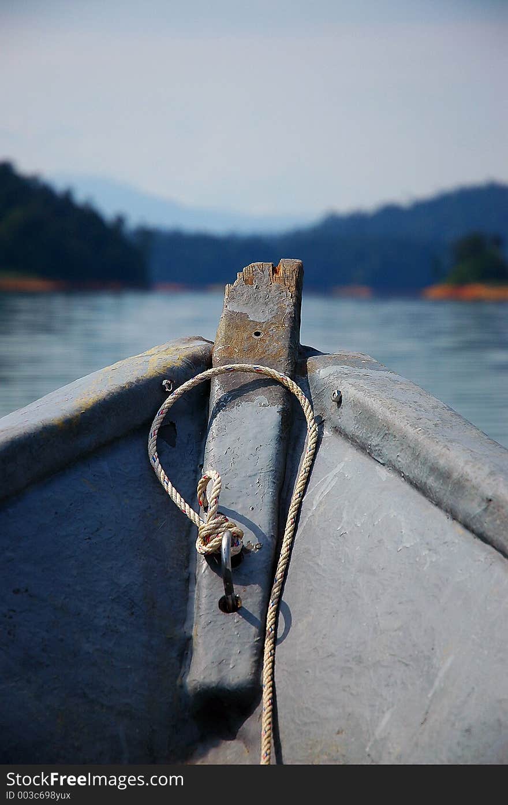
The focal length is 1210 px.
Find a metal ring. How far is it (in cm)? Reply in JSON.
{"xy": [227, 578], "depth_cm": 121.2}
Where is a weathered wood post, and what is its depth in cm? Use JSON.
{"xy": [247, 475], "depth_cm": 131.1}
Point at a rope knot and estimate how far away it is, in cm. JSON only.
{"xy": [215, 518], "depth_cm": 124.0}
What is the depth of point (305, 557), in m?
1.27
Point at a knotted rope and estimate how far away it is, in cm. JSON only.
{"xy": [225, 524], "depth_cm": 124.0}
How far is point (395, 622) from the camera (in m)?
1.17
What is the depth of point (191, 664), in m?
1.23
